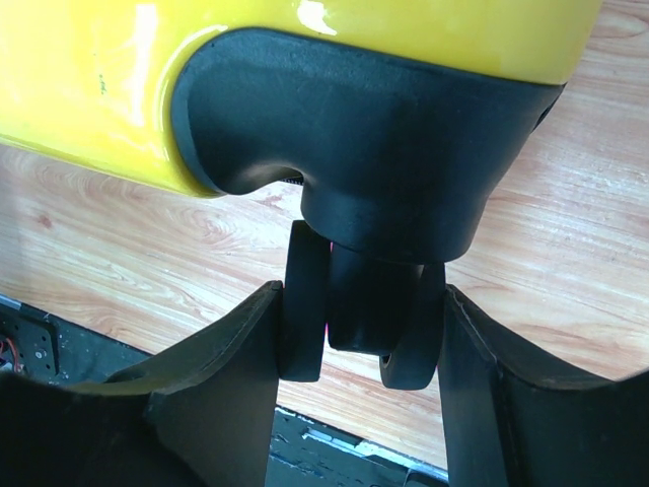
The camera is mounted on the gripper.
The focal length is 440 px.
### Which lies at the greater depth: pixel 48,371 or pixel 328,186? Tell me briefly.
Pixel 48,371.

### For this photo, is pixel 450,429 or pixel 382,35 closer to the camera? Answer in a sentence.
Pretty sure it's pixel 382,35.

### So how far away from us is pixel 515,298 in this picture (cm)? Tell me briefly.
Depth: 30.0 cm.

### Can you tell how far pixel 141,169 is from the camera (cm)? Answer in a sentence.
Its depth is about 10.2 cm.

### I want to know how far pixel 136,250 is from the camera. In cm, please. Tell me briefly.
Somewhere near 42.4 cm.

